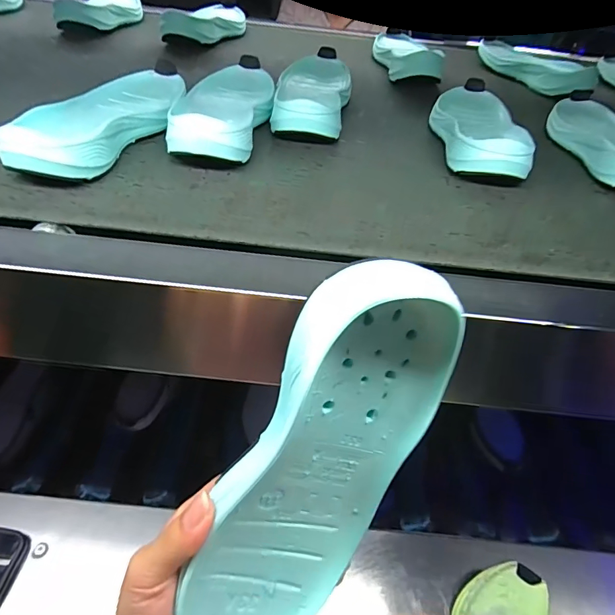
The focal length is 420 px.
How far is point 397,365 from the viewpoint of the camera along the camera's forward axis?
0.210 meters

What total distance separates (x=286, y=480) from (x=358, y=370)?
0.069 metres

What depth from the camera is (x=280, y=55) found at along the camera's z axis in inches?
26.76

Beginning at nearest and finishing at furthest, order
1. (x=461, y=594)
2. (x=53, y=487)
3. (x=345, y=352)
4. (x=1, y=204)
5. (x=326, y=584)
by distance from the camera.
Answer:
(x=345, y=352), (x=326, y=584), (x=1, y=204), (x=461, y=594), (x=53, y=487)

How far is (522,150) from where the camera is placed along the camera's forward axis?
0.387 meters

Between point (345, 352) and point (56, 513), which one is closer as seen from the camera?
point (345, 352)

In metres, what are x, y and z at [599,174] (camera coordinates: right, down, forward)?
(0.299, -0.136, 0.433)

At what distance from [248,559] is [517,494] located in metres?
0.563

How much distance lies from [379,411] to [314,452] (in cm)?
3.9

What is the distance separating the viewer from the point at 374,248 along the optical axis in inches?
12.49

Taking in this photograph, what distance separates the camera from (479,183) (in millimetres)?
424

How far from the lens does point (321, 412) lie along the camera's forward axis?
205 mm

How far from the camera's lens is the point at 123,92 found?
1.484 feet

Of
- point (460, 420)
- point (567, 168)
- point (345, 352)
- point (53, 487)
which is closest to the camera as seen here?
point (345, 352)

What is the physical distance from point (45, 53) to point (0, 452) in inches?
22.89

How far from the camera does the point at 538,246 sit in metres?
0.339

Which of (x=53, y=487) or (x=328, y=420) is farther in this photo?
(x=53, y=487)

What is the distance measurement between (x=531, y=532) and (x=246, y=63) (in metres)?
0.764

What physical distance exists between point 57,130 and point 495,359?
0.637 meters

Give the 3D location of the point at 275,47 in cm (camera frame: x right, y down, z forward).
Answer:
(-5.4, -43.6, 70.8)

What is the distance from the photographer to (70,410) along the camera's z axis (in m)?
0.652

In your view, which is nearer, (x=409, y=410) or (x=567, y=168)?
(x=409, y=410)

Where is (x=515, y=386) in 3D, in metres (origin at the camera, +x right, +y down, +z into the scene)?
(0.325, 0.123, 0.660)
